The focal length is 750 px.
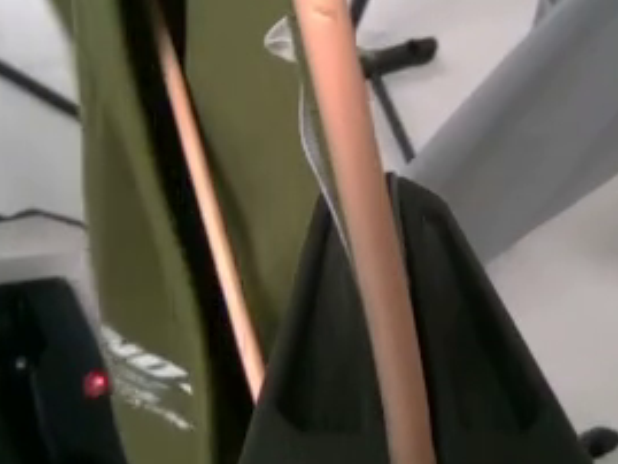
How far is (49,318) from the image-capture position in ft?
2.834

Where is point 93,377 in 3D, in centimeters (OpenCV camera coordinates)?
(-24.2, 16.3, 83.8)

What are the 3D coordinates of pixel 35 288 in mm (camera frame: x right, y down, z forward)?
(-317, 65, 864)

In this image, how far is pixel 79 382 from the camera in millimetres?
842

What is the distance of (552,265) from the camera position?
124.7 cm

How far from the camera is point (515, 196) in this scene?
67.9cm

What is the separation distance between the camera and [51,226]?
88.8 centimetres

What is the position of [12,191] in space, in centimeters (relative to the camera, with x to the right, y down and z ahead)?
(-44.8, -6.2, 112.4)

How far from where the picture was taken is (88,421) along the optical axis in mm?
833

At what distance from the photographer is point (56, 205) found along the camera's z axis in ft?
3.710

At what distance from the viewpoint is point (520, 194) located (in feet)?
2.208

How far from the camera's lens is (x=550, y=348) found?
47.48 inches
